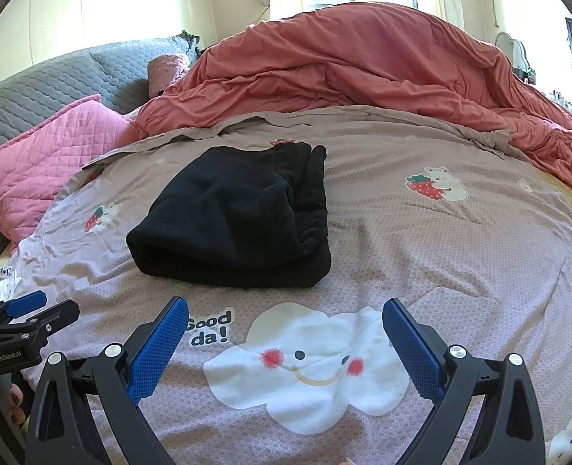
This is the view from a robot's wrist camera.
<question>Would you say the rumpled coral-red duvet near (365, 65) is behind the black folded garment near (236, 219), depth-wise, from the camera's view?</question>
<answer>Yes.</answer>
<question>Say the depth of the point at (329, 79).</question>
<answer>0.563 m.</answer>
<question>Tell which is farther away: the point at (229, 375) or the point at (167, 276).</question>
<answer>The point at (167, 276).</answer>
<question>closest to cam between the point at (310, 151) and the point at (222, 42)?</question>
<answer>The point at (310, 151).</answer>
